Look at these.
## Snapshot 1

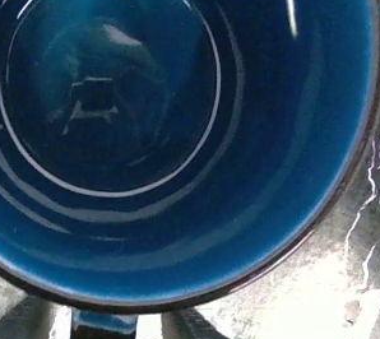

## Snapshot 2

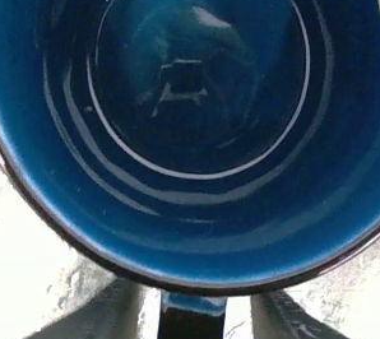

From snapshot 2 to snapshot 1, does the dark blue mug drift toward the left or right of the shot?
left

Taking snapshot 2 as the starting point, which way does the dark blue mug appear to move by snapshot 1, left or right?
left

